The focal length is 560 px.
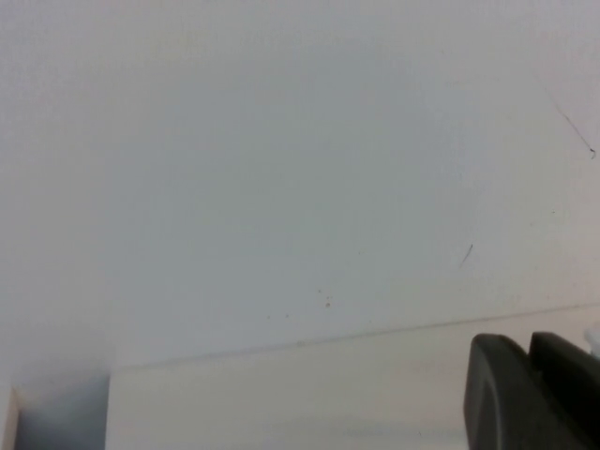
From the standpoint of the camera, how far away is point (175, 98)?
438 millimetres

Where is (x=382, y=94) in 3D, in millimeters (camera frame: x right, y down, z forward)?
(68, -111, 469)

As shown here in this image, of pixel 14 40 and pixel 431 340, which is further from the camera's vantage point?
pixel 431 340

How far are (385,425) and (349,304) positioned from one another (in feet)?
0.419

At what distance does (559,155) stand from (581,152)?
0.077 feet

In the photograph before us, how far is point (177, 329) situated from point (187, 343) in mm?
21

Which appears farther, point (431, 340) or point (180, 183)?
point (431, 340)

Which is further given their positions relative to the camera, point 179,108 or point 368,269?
point 368,269

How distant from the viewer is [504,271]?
1.981 feet

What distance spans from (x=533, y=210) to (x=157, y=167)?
0.369 metres

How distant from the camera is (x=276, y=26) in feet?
1.385

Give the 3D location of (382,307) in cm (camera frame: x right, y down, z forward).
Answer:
(8.6, 8.5, 59.7)

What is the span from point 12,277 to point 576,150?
53.1 centimetres

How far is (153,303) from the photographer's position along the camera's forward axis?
1.777 feet

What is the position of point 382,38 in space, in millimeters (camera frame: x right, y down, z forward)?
(63, -148, 444)

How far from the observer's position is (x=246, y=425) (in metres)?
0.508

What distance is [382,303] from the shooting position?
59.4 cm

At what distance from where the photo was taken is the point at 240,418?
515 millimetres

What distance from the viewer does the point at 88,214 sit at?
0.479 meters

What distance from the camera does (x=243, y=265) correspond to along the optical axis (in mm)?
537

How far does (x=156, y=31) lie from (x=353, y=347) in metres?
0.363
